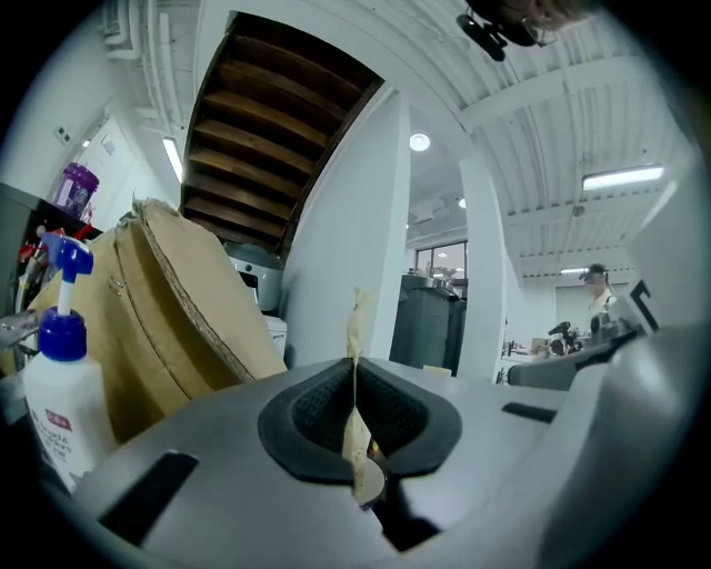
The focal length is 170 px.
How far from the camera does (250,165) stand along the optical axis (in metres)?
1.216

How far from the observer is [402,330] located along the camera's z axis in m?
0.751

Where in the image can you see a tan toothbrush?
(356,335)

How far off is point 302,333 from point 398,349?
610 millimetres

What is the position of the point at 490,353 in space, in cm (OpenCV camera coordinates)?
(83.9, 45.5, 81.5)

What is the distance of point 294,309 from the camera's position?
129.8cm

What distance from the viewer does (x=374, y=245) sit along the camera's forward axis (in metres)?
0.631

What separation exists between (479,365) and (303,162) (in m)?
2.065

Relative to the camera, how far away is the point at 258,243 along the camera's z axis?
1824mm

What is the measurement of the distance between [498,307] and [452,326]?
16.39 inches

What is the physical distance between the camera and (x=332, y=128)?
1118 millimetres

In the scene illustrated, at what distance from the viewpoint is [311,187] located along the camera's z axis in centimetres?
146.8

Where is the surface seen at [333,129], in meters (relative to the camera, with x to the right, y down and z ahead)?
(-0.172, -1.277, 1.127)

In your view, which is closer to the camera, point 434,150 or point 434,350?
point 434,350

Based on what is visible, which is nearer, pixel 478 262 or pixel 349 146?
pixel 478 262

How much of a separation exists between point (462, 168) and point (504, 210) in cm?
135.5

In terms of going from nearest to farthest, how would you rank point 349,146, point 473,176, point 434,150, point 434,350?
1. point 434,350
2. point 473,176
3. point 349,146
4. point 434,150

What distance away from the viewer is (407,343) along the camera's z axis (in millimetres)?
740
